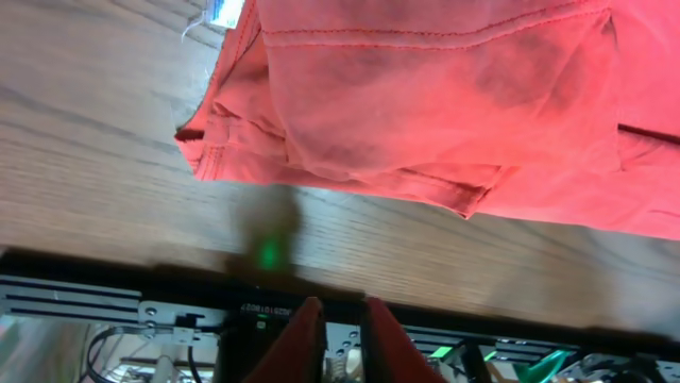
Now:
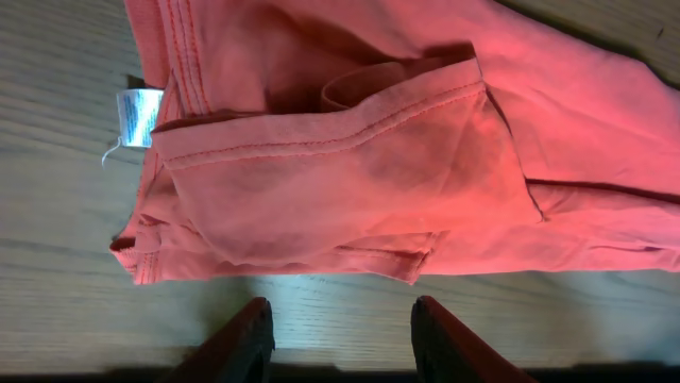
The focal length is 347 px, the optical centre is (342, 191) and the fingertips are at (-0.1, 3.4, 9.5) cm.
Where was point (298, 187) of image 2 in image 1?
[397, 86]
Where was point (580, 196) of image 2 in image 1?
[665, 151]
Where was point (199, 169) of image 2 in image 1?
[299, 50]
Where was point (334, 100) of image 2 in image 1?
out of view
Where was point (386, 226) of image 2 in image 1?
[459, 151]
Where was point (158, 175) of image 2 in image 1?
[239, 60]
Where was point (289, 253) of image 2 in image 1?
[362, 164]
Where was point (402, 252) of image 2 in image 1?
[464, 184]
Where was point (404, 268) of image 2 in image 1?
[464, 201]
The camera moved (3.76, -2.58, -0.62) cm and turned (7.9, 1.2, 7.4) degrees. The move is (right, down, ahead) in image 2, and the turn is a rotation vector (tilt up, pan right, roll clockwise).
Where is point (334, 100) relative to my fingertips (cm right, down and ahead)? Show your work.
Same point in image 1: out of view, so can't triangulate
Depth ≈ 17.9 cm
Right of the camera = (x − centre x) × depth / focal length = (334 − 342) × 17.9 / 347 = -0.4 cm
Down from the camera = (y − centre y) × depth / focal length = (100 − 191) × 17.9 / 347 = -4.7 cm
Offset = (right, down, depth) − fingertips = (-0.4, -4.7, 17.9) − (-0.1, 3.4, 9.5) = (-0.3, -8.1, 8.4) cm
If I closed now, would that point be between the fingertips? no
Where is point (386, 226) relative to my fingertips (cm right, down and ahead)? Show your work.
Same point in image 1: (459, 151)
Lens distortion: small
Corrected for the turn = (459, 151) rotated by (-7.9, -1.2, -7.4) degrees = (447, 185)
Parallax in x = 447 − 386 = 61 px
Pixels from centre = 447 − 342 = 105 px
Depth = (focal length × move right − pixels from centre × move ahead) / parallax = (347 × 3.76 − 105 × (-0.62)) / 61 = (1304.72 − (-65.1)) / 61 = 1369.82 / 61 = 22.5 cm
Right of the camera = (x − centre x) × depth / focal length = (386 − 342) × 22.5 / 347 = 2.9 cm
Down from the camera = (y − centre y) × depth / focal length = (226 − 191) × 22.5 / 347 = 2.3 cm
Offset = (right, down, depth) − fingertips = (2.9, 2.3, 22.5) − (-0.1, 3.4, 9.5) = (3.0, -1.1, 13.0) cm
If I closed now, would that point be between the fingertips? no
